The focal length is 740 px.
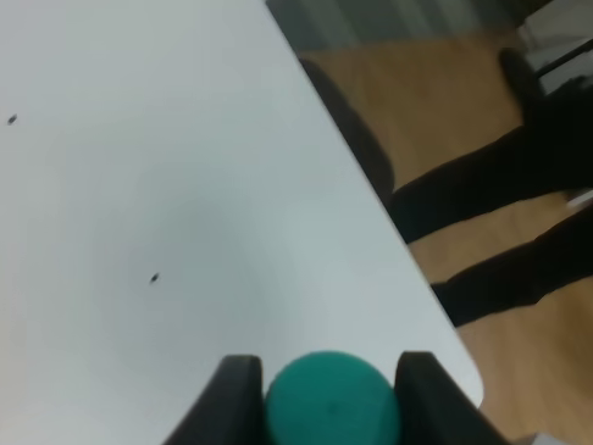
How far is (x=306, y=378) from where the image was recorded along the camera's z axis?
0.362 feet

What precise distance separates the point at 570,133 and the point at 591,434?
137.5 cm

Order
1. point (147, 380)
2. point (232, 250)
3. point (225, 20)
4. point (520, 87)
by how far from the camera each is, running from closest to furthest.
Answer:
1. point (147, 380)
2. point (232, 250)
3. point (225, 20)
4. point (520, 87)

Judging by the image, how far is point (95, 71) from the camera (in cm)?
50.8

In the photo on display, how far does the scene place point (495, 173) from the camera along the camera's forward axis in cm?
151.9

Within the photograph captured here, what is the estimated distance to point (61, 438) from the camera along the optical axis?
374 millimetres

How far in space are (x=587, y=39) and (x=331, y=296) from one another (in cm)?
382.4

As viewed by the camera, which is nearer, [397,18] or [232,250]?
[232,250]

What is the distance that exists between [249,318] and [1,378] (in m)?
0.182

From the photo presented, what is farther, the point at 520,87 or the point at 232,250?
the point at 520,87

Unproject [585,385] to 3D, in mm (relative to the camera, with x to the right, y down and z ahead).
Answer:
(991, 562, 2545)

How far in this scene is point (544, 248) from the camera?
1560 mm

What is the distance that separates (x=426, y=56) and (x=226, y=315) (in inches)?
103.87

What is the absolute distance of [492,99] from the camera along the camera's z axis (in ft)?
10.967

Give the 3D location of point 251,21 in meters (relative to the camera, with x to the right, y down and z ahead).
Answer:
(-0.041, -0.187, 0.691)

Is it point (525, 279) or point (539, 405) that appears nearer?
point (525, 279)

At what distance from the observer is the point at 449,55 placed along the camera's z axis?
3.188 metres

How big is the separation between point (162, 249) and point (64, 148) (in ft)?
0.285

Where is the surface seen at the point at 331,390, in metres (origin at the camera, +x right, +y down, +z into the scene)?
(0.005, 0.025, 0.109)

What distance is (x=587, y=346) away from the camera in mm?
2720

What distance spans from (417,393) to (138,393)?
34.4cm

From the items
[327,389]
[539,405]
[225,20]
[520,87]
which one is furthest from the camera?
[520,87]

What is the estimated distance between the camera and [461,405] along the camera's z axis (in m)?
0.093
